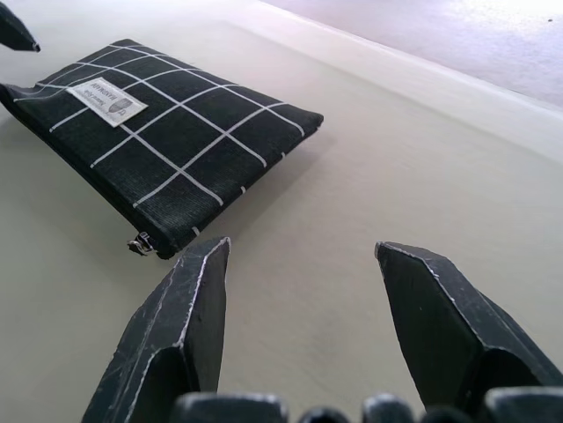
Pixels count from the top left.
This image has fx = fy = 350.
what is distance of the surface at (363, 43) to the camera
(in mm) About 293 mm
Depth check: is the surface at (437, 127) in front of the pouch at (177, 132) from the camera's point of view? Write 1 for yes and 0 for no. 0
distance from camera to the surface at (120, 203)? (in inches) About 6.7 in
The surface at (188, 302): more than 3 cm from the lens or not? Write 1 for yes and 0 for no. 1
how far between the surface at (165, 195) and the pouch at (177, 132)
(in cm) About 4.5 cm
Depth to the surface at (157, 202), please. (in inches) About 6.6 in
